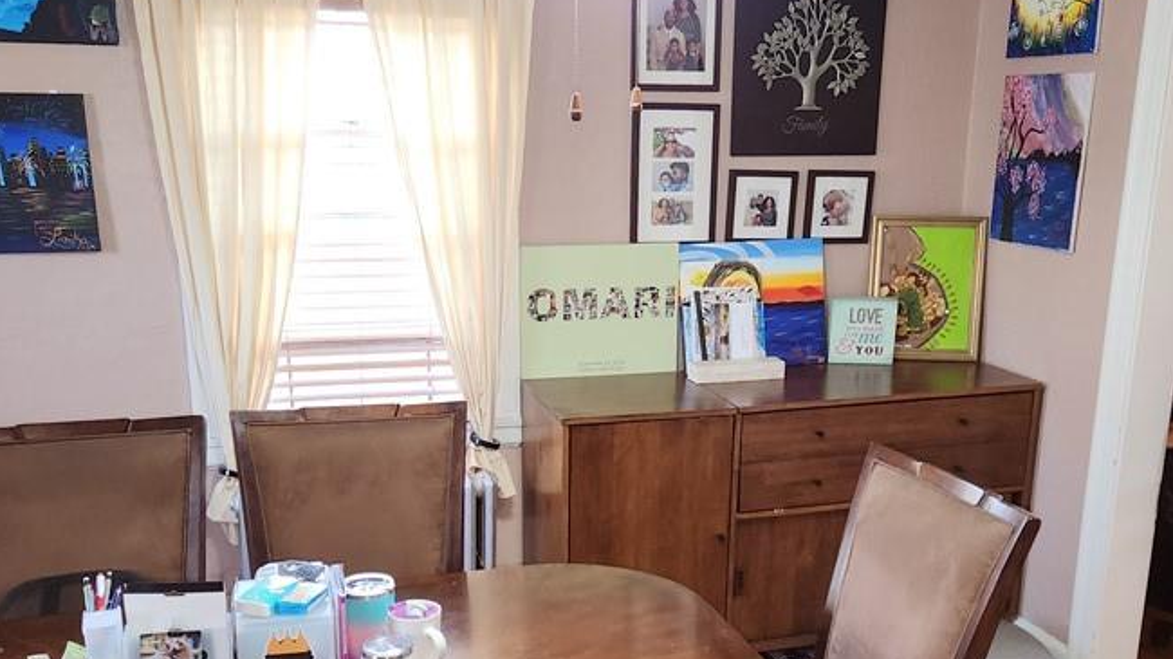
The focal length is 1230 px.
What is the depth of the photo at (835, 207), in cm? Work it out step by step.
Edge pixels: (839, 170), (839, 244)
Real span ≈ 23.9 cm
Span in pixels = 244 - 170 = 74 px
Depth = focal length × real span / span in pixels = 1230 × 23.9 / 74 = 397.3 cm
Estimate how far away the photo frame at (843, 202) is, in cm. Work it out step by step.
Edge pixels: (839, 170), (839, 243)
Real span ≈ 23.8 cm
Span in pixels = 243 - 170 = 73 px
Depth = focal length × real span / span in pixels = 1230 × 23.8 / 73 = 401.0 cm
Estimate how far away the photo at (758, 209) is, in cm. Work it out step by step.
Edge pixels: (727, 203), (796, 203)
Real span ≈ 21.8 cm
Span in pixels = 796 - 727 = 69 px
Depth = focal length × real span / span in pixels = 1230 × 21.8 / 69 = 388.6 cm
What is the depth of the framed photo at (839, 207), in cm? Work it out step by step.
Edge pixels: (839, 170), (839, 244)
Real span ≈ 23.9 cm
Span in pixels = 244 - 170 = 74 px
Depth = focal length × real span / span in pixels = 1230 × 23.9 / 74 = 397.3 cm
